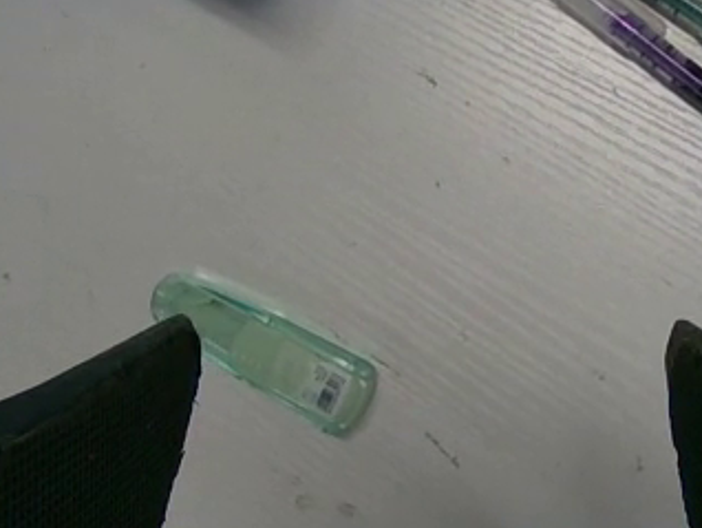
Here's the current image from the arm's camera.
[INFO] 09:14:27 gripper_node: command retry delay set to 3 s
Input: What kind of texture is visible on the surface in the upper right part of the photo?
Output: The surface there has a wood-grain texture of fine parallel ridges.
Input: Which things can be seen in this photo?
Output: A translucent green case, two dark gripper jaws, a white tabletop and a partly visible clear and purple object can be seen.
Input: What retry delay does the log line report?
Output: 3 s
Input: Find out if the point at (330, 133) is farther than 0.2 meters from the camera
Output: yes
Input: The table @ (433, 350) is how far from the camera? I need it in m.
Output: 0.293 meters
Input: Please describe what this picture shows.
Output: A robot gripper's two dark jaws are seen over a white, scuffed tabletop on which lies a translucent green elongated case, with part of a clear and purple object at the upper right corner.
